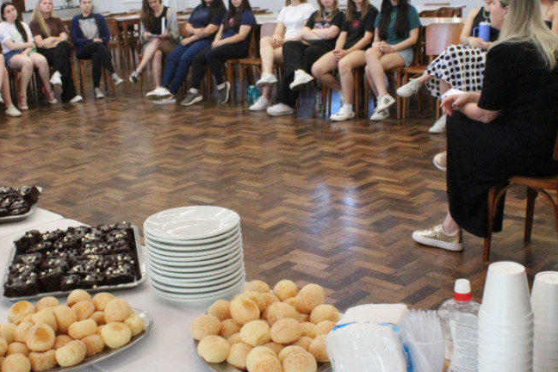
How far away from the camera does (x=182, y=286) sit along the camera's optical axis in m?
1.43

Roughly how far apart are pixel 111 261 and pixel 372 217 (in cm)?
215

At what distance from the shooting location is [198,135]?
561cm

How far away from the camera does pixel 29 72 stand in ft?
23.9

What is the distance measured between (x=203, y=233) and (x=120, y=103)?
612 centimetres

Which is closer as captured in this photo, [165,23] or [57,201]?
[57,201]

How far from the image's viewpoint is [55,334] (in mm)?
1254

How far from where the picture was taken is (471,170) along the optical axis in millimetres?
2879

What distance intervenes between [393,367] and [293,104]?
211 inches

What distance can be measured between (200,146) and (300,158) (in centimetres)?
88

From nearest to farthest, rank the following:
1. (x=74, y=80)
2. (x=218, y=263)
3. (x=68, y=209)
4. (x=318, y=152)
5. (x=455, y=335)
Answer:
(x=455, y=335) < (x=218, y=263) < (x=68, y=209) < (x=318, y=152) < (x=74, y=80)

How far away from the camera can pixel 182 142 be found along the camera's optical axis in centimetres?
540

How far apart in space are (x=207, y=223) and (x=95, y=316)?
12.8 inches

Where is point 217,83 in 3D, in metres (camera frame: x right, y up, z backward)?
(-0.61, 1.02, -7.15)

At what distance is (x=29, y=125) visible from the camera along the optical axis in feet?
21.2

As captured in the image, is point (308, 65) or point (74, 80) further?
point (74, 80)

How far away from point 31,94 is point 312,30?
3.72 m

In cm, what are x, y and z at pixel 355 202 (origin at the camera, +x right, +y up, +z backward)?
(39, -9, -378)

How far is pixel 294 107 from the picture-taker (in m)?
6.35

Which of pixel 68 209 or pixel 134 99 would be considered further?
pixel 134 99

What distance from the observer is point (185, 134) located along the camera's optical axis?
5670mm

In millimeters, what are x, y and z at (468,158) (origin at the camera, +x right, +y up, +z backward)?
(740, 110, -2880)

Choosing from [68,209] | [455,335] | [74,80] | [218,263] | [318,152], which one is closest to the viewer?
[455,335]
